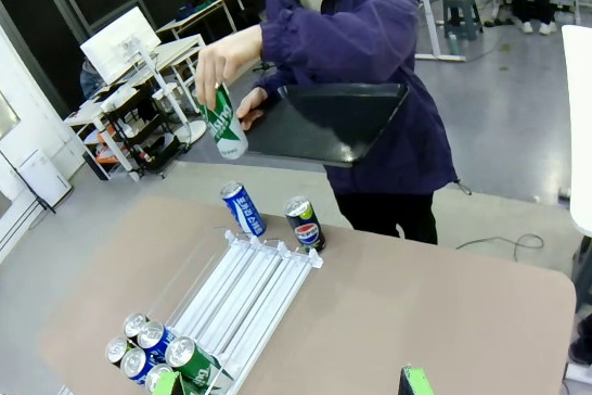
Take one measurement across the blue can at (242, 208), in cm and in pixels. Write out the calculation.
True span ≈ 13.2 cm
Endpoints: (227, 183), (259, 234)
Apparent span = √((259 - 227)² + (234 - 183)²) = 60 px
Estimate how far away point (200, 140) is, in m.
3.265
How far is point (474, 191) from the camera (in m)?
1.935
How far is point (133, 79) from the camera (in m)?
2.906
